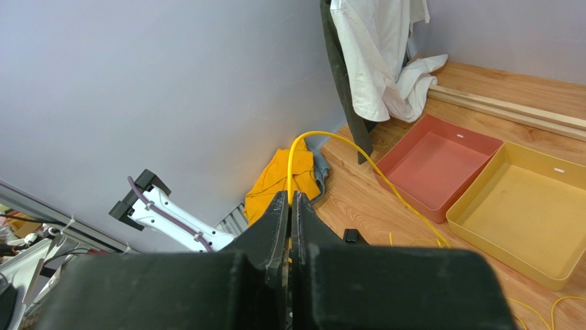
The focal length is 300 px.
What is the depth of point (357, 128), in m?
0.691
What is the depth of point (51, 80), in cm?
57.4
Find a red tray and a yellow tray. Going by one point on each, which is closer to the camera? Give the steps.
Red tray: pixel (436, 161), depth ≈ 68.8 cm
Yellow tray: pixel (518, 214), depth ≈ 54.0 cm
Comparison: 54.0 < 68.8
Closer to the camera: yellow tray
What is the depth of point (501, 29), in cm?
67.3
